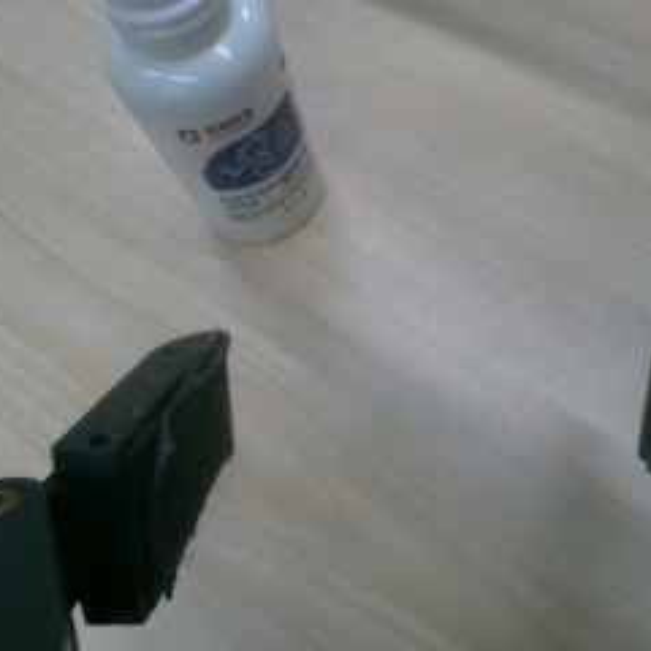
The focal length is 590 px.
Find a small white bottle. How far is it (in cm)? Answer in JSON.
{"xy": [196, 61], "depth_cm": 9.4}
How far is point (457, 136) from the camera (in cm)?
14.9
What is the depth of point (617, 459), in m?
0.122
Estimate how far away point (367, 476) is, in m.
0.125
